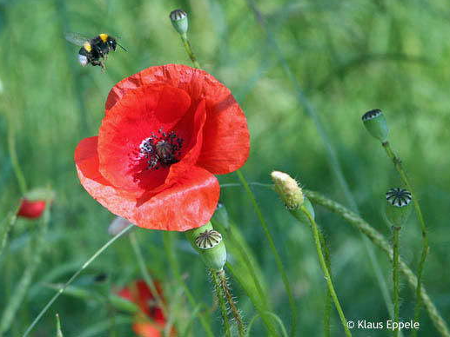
Depth estimate for the crinkled red petal near (158, 207), please.
A. 0.319 metres
B. 0.141 metres
C. 0.481 metres
D. 0.212 metres

A

Of the two, the elongated green bud near (292, 195) and the red poppy flower near (164, 148), which is closest to the camera?
A. the elongated green bud
B. the red poppy flower

A

How far into the scene is the green seed pod near (208, 246), counting from the camera?
A. 0.306 metres
B. 0.173 metres

A

Estimate the distance between the camera and point (171, 199).
A. 0.495 metres
B. 0.321 metres

B

I need the actual distance from the red poppy flower near (164, 148) to the elongated green bud near (292, 195), not the on-screen one.
A. 0.054 metres
B. 0.078 metres

B

Checking: how far is the crinkled red petal near (158, 207) from the green seed pod near (208, 246)?
A. 0.043 metres
B. 0.025 metres

B

Guess how far point (144, 85) is from the lens.
A. 0.343 metres
B. 0.226 metres

A

